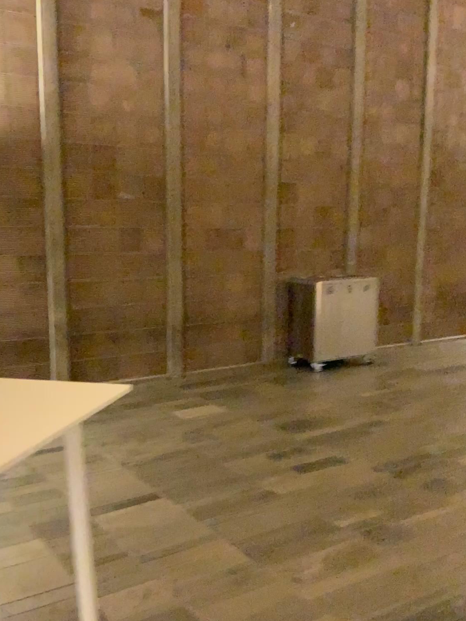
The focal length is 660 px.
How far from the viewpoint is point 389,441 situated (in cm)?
482

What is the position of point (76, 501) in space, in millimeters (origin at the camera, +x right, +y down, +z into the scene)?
(-376, 458, 1566)

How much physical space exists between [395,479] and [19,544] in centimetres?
229

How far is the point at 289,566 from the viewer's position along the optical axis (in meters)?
3.05

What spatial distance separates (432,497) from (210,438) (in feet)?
5.59

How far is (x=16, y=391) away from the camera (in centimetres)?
154

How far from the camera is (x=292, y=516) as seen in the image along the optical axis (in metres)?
3.61

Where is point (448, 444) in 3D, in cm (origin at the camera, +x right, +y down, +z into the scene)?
(155, 97, 475)

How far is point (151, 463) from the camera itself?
4.39 metres

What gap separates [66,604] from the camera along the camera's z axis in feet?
8.95

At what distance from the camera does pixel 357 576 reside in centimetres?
297

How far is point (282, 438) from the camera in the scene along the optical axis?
4.92 metres

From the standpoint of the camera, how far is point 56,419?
135 centimetres

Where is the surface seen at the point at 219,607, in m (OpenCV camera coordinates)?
(-0.05, 1.23, 2.70)
